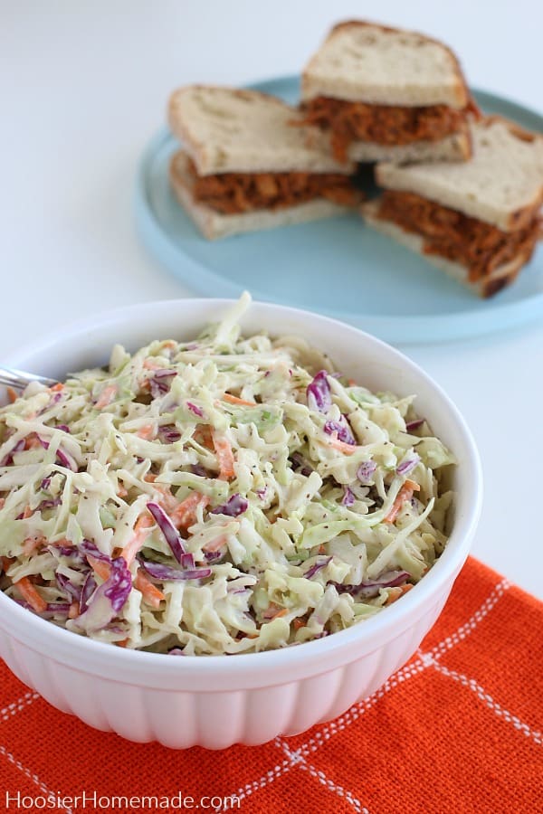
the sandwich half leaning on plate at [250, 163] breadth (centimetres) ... 11.8
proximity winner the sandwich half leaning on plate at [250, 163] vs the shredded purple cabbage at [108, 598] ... shredded purple cabbage
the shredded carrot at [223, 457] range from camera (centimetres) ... 51.0
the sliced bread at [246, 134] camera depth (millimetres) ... 851
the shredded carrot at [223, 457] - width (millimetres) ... 6
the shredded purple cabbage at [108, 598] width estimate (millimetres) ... 10
